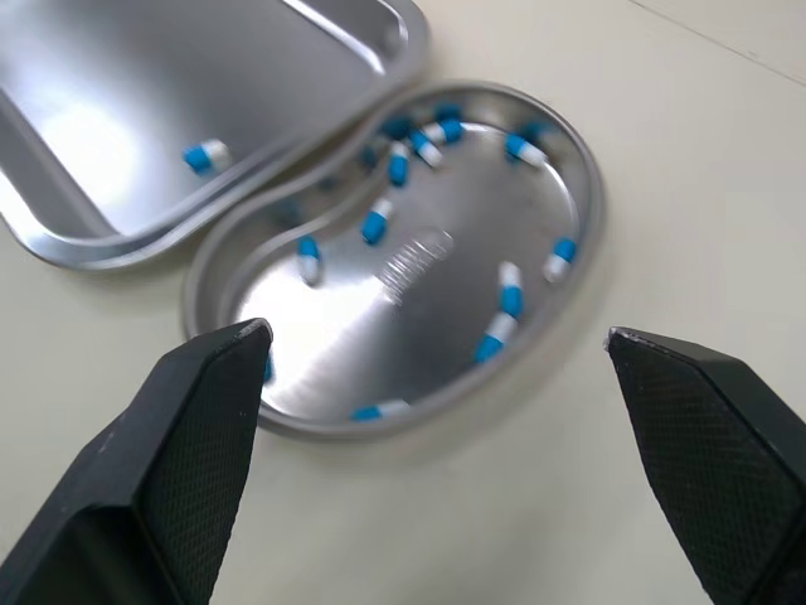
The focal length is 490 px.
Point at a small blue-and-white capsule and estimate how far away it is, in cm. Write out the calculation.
Position in the image: (208, 156)
Endpoints: (189, 165), (228, 150)
Apparent span = √((228 − 189)² + (165 − 150)²) = 42 px
True span ≈ 1.9 cm
Distance = focal length × true span ÷ apparent span = 490 × 1.9 ÷ 42 = 22.2 cm
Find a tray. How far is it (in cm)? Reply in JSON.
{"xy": [393, 322], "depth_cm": 19.3}
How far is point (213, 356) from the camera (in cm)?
7.4
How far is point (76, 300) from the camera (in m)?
0.208
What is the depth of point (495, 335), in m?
0.183
